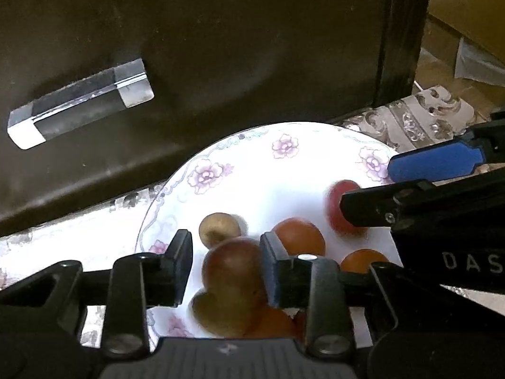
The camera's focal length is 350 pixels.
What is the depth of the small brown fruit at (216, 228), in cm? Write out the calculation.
True size ≈ 2.3 cm
Opposite edges: (199, 236), (236, 220)
Apparent size = √((236 - 199)² + (236 - 220)²) = 40 px
Depth = focal length × true size / apparent size = 350 × 2.3 / 40 = 20.1 cm
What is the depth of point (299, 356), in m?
0.056
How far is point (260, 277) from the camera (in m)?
0.163
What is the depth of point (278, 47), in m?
0.222
